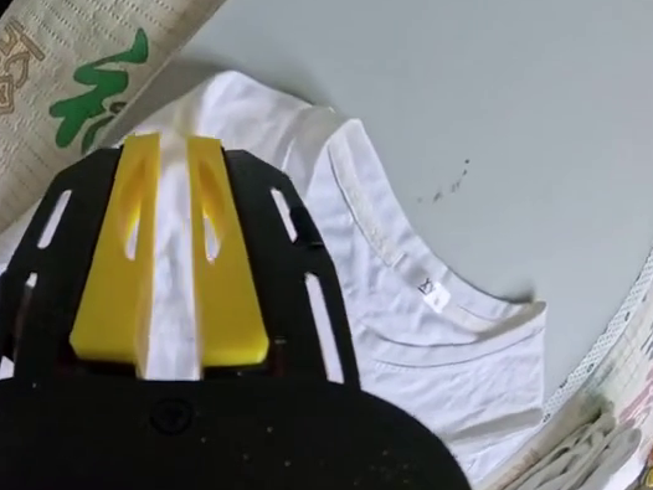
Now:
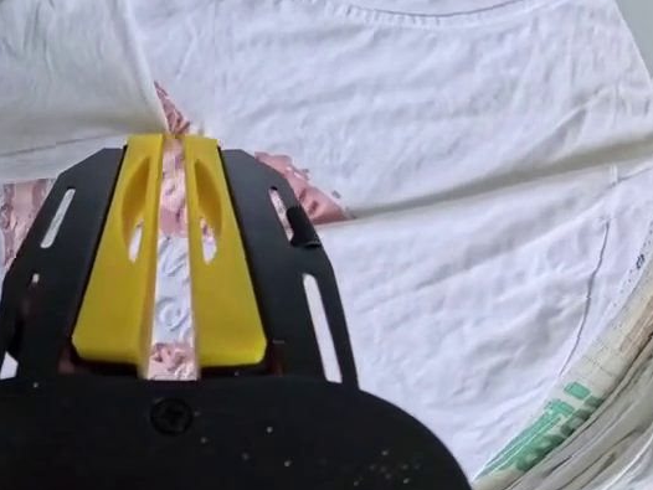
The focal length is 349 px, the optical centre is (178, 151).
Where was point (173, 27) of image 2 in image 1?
hidden
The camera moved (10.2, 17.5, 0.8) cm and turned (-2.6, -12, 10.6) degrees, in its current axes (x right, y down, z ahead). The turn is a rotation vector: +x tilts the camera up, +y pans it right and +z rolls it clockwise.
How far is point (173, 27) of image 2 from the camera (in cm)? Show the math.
In image 1: hidden, so can't triangulate
Depth by eye ≈ 19.4 cm
